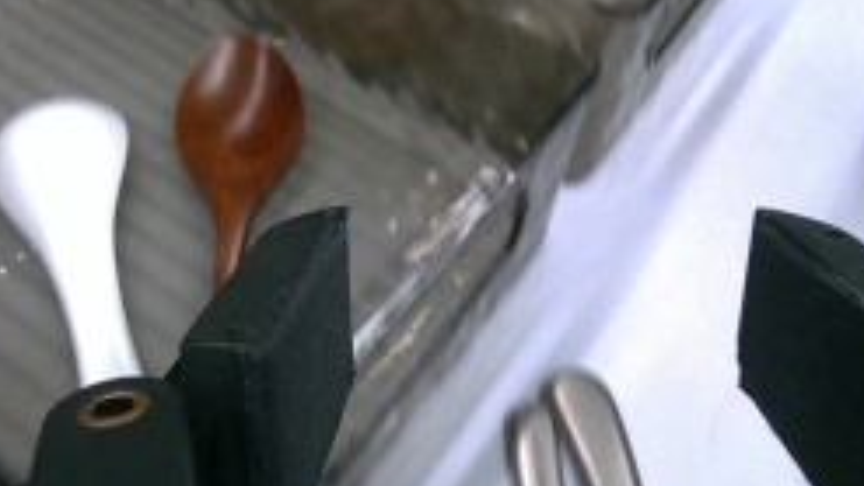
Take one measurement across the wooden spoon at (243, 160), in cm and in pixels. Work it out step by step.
Physical size: about 3.3 cm
Edge pixels: (183, 160), (292, 160)
Size in the image = 292 - 183 = 109 px
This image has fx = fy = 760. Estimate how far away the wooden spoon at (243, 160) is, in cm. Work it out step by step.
Depth = focal length * physical size / size in the image = 760 * 3.3 / 109 = 23.0 cm
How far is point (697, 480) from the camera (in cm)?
21.1
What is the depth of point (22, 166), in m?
0.233
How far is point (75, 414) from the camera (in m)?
0.069
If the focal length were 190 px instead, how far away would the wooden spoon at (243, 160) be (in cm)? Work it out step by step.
Depth = focal length * physical size / size in the image = 190 * 3.3 / 109 = 5.8 cm
